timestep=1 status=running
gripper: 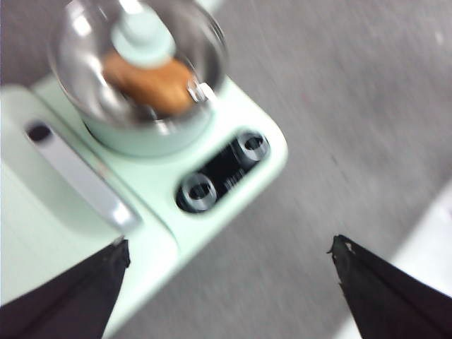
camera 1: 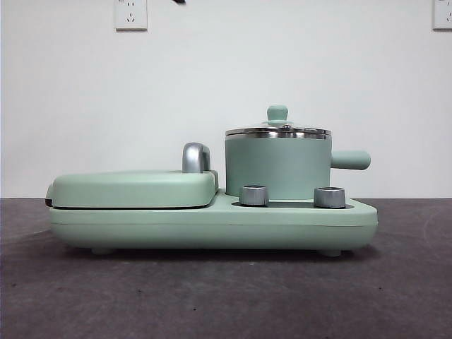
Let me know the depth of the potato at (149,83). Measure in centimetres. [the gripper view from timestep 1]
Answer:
30
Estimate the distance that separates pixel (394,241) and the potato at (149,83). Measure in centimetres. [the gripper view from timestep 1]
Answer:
38
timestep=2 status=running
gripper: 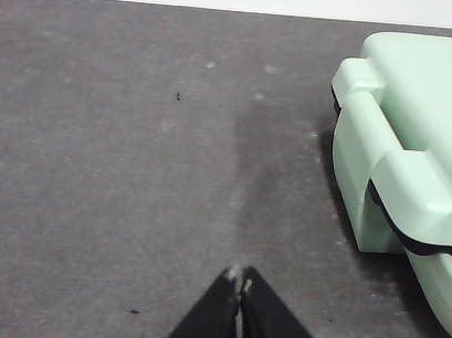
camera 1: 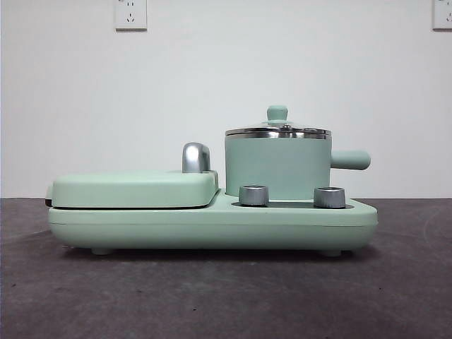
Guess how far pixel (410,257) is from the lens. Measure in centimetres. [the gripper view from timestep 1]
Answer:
44
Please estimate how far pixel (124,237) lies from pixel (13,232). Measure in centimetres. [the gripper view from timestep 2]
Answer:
6
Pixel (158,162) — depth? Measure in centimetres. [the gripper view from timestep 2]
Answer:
36
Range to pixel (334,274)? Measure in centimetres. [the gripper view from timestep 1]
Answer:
41
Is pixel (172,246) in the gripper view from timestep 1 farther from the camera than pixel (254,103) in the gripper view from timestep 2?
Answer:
no
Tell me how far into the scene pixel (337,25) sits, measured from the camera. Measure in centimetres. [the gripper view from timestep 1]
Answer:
54
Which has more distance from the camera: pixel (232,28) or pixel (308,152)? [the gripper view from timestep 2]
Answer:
pixel (232,28)
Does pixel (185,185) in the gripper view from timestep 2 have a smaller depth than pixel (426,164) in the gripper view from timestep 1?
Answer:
yes
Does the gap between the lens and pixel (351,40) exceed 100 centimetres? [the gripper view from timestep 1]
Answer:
no
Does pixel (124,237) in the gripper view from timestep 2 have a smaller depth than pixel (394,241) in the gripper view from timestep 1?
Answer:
yes
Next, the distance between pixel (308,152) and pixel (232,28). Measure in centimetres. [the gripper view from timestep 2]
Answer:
28
